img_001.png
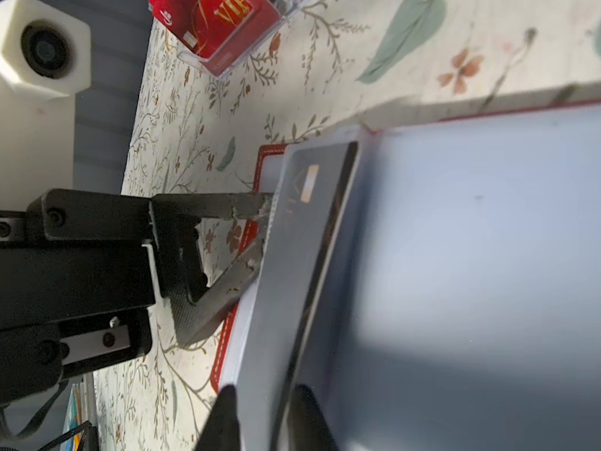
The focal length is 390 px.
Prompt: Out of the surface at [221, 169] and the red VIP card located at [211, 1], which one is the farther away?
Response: That would be the surface at [221, 169].

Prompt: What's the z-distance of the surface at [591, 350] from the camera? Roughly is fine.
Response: Maybe 7 centimetres.

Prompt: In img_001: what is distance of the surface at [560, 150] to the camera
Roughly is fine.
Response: The depth is 7 centimetres.

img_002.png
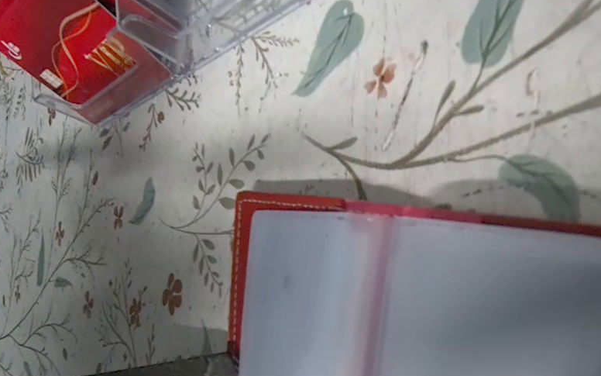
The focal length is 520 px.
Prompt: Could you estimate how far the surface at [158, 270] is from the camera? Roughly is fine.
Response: It's about 25 centimetres away.

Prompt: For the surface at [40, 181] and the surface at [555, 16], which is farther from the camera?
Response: The surface at [40, 181].

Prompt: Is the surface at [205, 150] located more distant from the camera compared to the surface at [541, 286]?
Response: Yes.

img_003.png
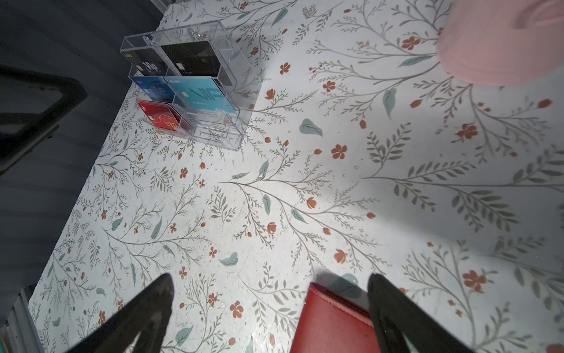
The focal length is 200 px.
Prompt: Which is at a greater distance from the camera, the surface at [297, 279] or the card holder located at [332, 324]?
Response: The surface at [297, 279].

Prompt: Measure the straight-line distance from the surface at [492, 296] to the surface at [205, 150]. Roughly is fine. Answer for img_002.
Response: That's roughly 15 centimetres.

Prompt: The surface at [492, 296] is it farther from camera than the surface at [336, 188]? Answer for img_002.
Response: No.

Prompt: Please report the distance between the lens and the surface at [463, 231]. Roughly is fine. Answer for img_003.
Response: It's roughly 16 centimetres from the lens.

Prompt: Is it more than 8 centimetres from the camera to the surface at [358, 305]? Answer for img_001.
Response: Yes.

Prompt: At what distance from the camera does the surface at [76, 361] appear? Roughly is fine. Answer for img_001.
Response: Roughly 15 centimetres.

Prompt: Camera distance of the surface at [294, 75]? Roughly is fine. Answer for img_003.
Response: It's roughly 27 centimetres from the lens.

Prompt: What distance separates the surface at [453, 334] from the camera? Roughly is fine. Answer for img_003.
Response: That's 15 centimetres.

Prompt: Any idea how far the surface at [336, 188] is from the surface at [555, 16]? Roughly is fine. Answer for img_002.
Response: They're about 8 centimetres apart.

